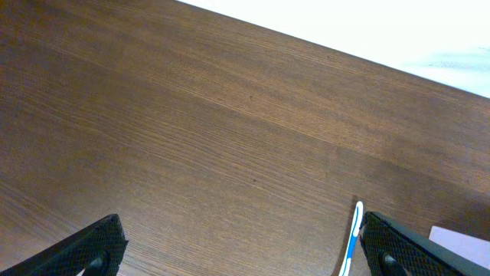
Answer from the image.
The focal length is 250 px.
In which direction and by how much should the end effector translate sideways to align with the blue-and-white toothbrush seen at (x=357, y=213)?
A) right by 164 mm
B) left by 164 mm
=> A
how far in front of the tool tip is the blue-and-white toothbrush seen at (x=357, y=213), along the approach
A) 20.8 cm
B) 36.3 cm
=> A
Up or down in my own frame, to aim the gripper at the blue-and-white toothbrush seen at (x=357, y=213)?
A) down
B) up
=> A
